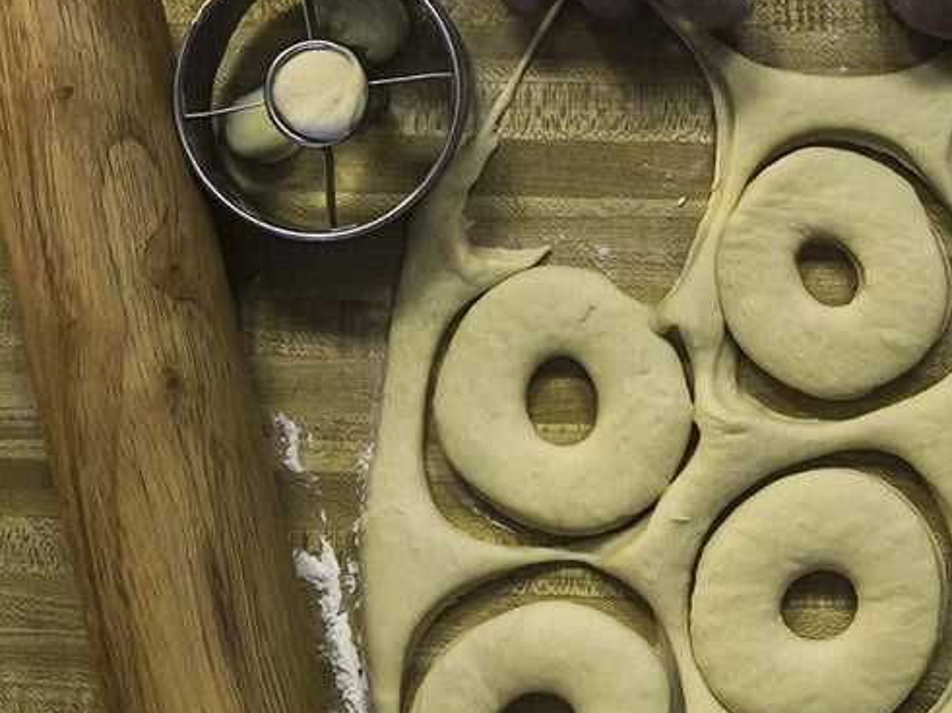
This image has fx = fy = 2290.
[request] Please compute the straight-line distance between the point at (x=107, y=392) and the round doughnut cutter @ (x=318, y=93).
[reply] around 10.6 cm
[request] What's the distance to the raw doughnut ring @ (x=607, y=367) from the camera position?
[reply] around 69.5 cm
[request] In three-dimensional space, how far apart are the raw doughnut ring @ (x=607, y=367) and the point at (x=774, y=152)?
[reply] around 8.5 cm
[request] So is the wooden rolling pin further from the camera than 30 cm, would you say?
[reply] yes
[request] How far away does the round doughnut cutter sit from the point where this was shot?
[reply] around 66.7 cm
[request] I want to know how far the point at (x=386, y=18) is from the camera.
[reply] around 70.6 cm
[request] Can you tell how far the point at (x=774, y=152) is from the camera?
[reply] around 70.7 cm
